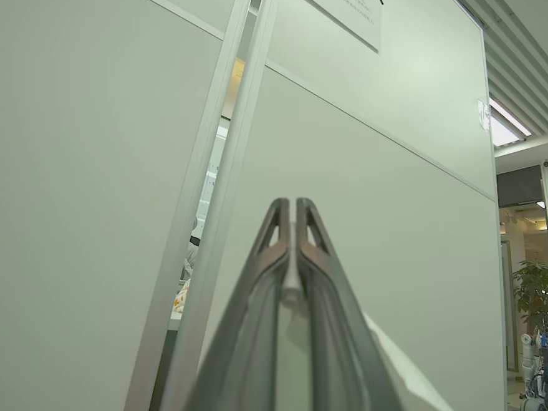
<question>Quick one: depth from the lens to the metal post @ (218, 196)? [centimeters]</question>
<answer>50.2</answer>
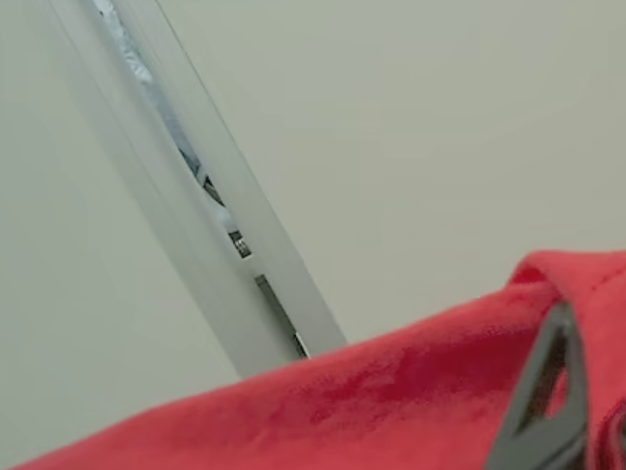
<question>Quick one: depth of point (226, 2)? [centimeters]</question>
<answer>55.3</answer>
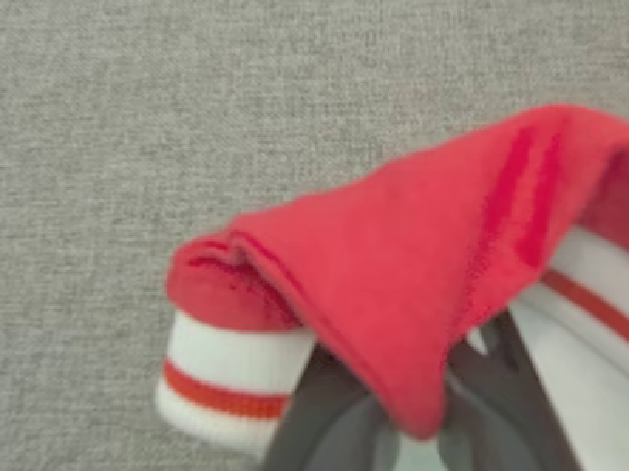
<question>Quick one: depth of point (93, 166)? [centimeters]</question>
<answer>16.2</answer>
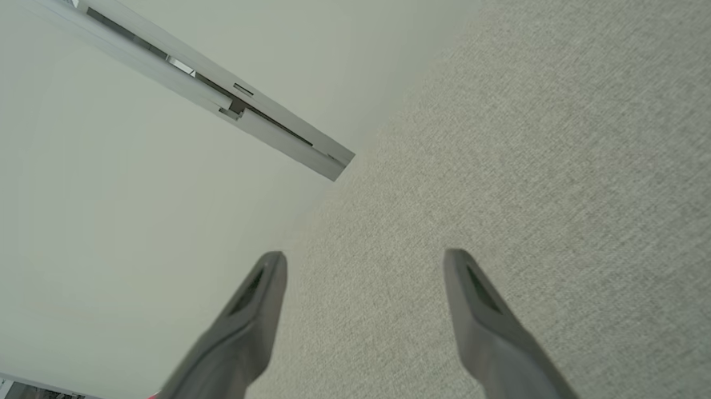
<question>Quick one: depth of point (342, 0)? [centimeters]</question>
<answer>65.8</answer>
